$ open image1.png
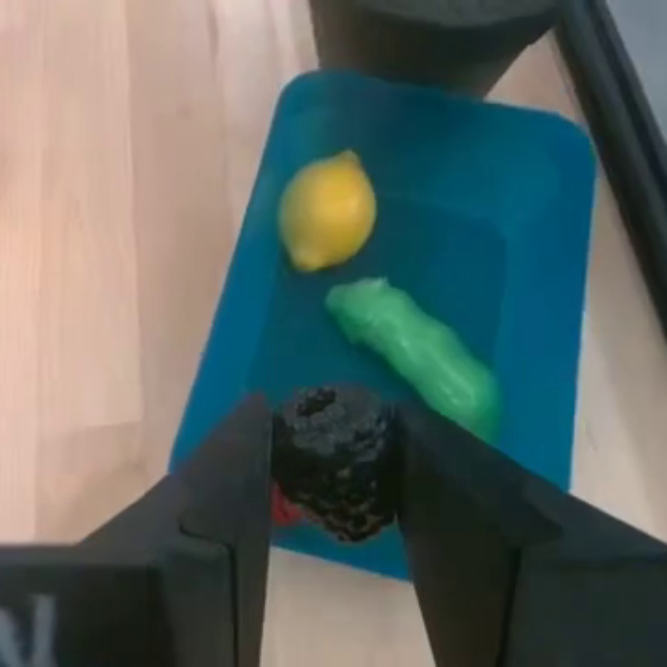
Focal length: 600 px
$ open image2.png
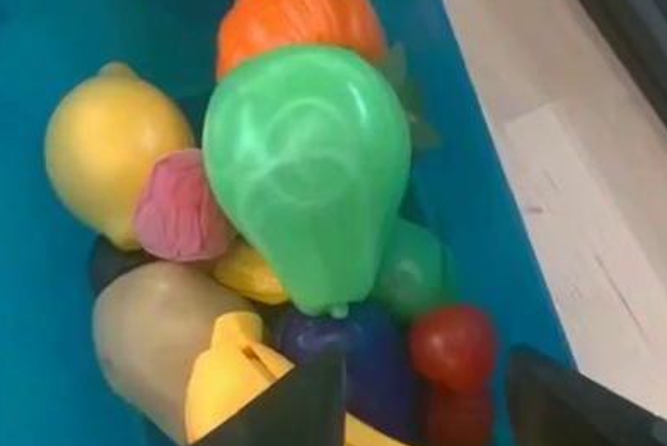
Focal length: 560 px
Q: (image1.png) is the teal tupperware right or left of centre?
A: right
